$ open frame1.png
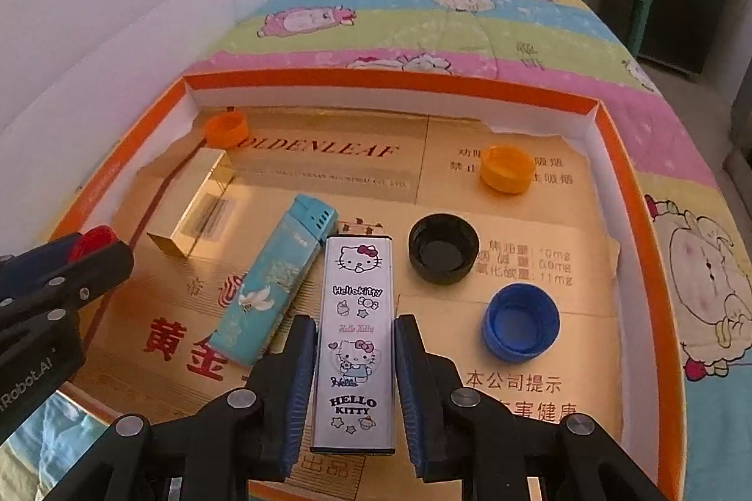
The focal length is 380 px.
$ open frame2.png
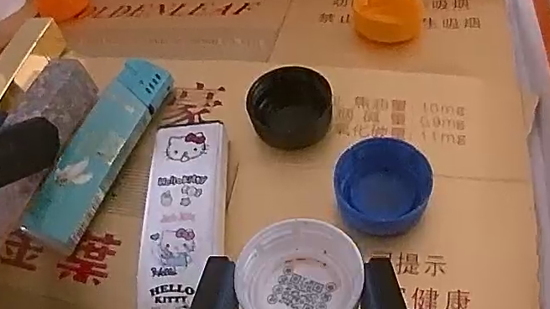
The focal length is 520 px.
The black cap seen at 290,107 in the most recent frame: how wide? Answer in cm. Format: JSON {"estimate_cm": 3.1}
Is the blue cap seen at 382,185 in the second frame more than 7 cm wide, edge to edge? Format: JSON {"estimate": false}
